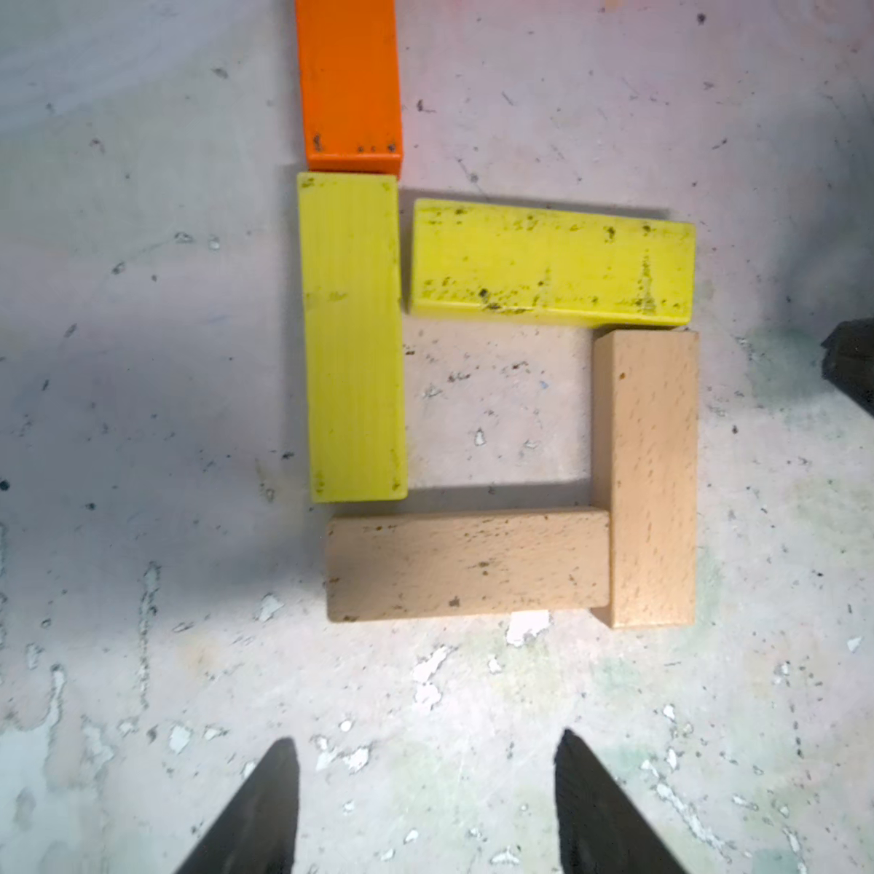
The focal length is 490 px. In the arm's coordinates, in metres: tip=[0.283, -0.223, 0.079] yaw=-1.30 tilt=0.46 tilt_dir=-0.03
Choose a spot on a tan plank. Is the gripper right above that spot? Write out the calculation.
Tan plank: at (429, 562)
Where the gripper would land: (397, 621)
Offset right in the image ~ 0.008 m
Offset up in the image ~ 0.021 m
Image right, in the arm's axes = (cos(yaw), sin(yaw)) = (cos(-1.30), sin(-1.30)) = (0.267, -0.964)
Image up, in the arm's axes = (-sin(yaw), cos(yaw)) = (0.964, 0.267)
Move = offset right * image right + offset up * image up = 0.008 * (0.267, -0.964) + 0.021 * (0.964, 0.267) = (0.022, -0.002) m
New position = tip + move = (0.283, -0.223) + (0.022, -0.002) = (0.305, -0.225) m
Distance to move = sqrt(0.022**2 + (-0.002)**2) = 0.022 m
Lined up (within 0.02 m)? 0.022 >= 0.02, so no
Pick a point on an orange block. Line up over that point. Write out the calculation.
Orange block: at (347, 31)
Where the gripper would land: (397, 621)
Offset right in the image ~ -0.016 m
Offset up in the image ~ 0.162 m
Image right, in the arm's axes = (cos(yaw), sin(yaw)) = (cos(-1.30), sin(-1.30)) = (0.267, -0.964)
Image up, in the arm's axes = (-sin(yaw), cos(yaw)) = (0.964, 0.267)
Move = offset right * image right + offset up * image up = -0.016 * (0.267, -0.964) + 0.162 * (0.964, 0.267) = (0.152, 0.059) m
New position = tip + move = (0.283, -0.223) + (0.152, 0.059) = (0.435, -0.164) m
Distance to move = sqrt(0.152**2 + 0.059**2) = 0.163 m
Lined up to begin with (within 0.02 m)? 0.163 >= 0.02, so no
